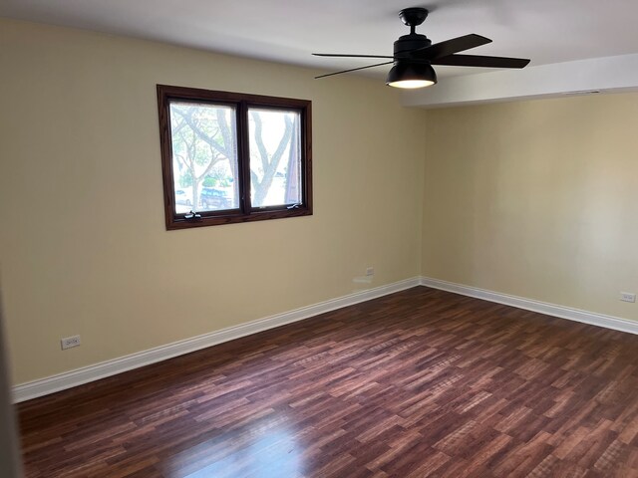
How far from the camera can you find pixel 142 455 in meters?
2.58

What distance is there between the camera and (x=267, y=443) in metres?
2.67

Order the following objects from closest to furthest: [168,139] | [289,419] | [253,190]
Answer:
[289,419] < [168,139] < [253,190]

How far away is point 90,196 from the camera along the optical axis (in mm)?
3279

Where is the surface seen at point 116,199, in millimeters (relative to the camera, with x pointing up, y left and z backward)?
(298, 1537, -3402)

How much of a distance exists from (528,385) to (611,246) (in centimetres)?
197

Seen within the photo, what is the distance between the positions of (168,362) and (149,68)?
2.37 m

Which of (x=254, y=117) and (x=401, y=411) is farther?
(x=254, y=117)

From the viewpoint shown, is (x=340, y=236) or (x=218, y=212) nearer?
(x=218, y=212)

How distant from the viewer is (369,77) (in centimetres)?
490

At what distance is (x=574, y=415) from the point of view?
9.62ft

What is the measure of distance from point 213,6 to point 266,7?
0.31m

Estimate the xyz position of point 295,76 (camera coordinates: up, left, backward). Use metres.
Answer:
(1.58, 0.23, -4.35)

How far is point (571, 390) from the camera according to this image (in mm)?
3250

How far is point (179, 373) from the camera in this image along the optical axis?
3.56 metres

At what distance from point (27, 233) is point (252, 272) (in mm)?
1867

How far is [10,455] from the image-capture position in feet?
1.71

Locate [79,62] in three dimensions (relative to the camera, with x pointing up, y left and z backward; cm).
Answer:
(124, 168, -314)

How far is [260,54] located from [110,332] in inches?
102

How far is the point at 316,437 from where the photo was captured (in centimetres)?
272

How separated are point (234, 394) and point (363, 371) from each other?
102cm

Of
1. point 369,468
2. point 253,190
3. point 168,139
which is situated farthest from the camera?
point 253,190
